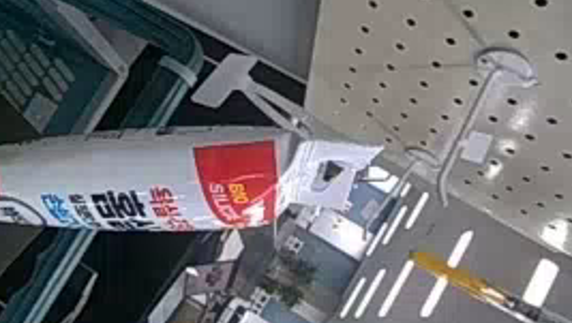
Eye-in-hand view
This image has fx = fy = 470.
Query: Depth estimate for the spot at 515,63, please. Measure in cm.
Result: 30.9 cm
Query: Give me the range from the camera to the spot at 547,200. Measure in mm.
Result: 431 mm
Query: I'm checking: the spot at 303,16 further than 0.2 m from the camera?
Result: Yes
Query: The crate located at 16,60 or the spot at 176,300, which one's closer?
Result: The crate located at 16,60
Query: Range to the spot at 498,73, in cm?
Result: 32.0 cm
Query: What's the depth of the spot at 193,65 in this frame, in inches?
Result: 8.1 in
